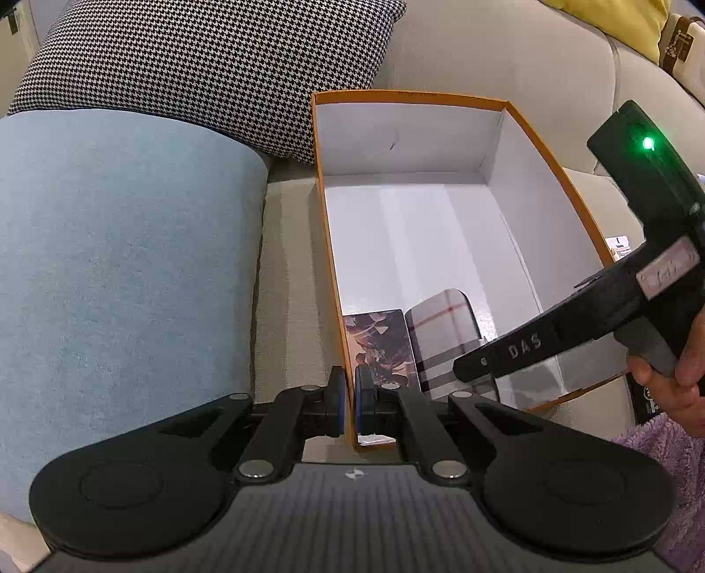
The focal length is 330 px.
Measure the surface at (457, 196) to the surface at (230, 257), straight line. Tell me briefly. -> Looks like 25.5 cm.
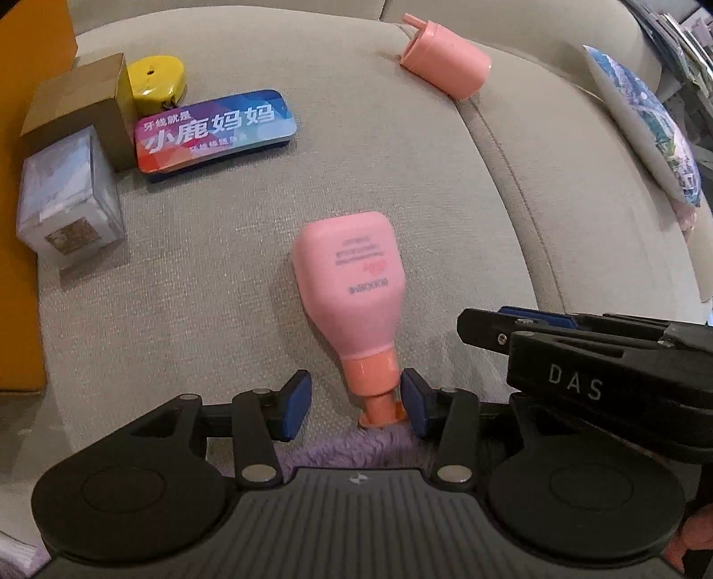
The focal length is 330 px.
Measure the surface at (466, 193) to the surface at (99, 153), straight line. Tell me briefly. -> Looks like 23.2 cm.
